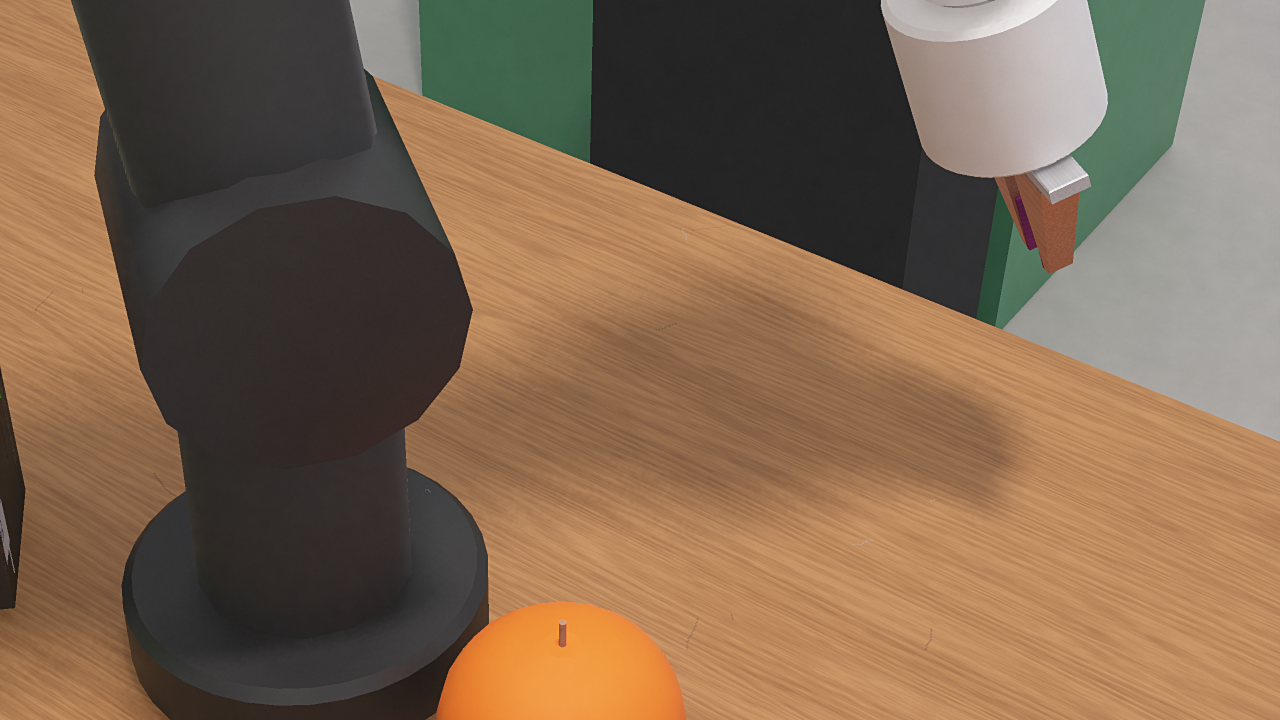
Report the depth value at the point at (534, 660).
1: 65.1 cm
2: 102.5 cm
1

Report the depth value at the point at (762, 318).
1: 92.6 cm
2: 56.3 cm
1

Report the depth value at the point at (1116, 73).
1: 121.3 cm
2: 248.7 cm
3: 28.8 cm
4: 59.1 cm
2

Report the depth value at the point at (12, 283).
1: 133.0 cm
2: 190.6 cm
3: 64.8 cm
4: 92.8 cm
4

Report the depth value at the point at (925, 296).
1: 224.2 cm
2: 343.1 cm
1

